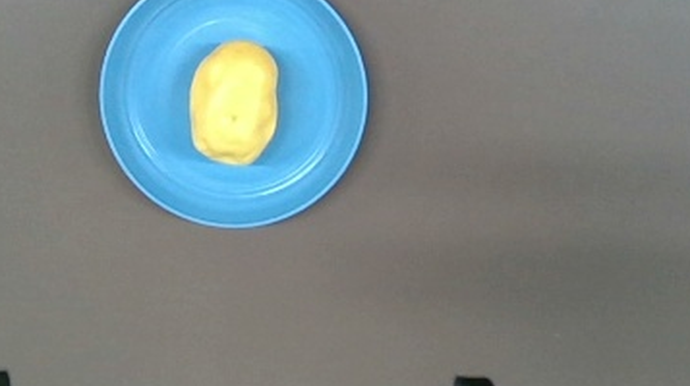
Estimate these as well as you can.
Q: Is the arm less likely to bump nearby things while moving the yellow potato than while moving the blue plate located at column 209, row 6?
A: yes
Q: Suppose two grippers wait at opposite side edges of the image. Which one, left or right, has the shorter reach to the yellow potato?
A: left
